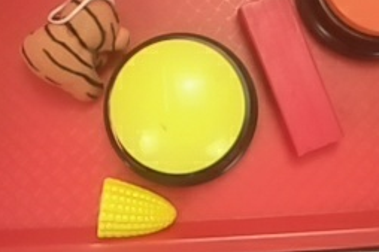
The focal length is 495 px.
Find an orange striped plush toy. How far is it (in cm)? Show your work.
Location: (73, 44)
Endpoints: (48, 80), (117, 12)
Apparent span = sqrt((117 - 48)**2 + (80 - 12)**2) = 97 px
Actual span ~ 5.2 cm
Distance from the camera = focal length * actual span / apparent span = 495 * 5.2 / 97 = 26.5 cm
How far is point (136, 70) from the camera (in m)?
0.257
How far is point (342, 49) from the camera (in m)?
0.284
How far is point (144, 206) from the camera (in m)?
0.268
